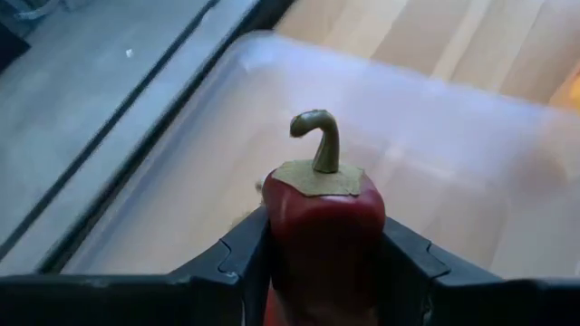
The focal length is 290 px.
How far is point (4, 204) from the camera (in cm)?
135.0
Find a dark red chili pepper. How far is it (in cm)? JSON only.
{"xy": [323, 225], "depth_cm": 7.8}
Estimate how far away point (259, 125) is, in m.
0.233
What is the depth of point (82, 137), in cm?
141.6
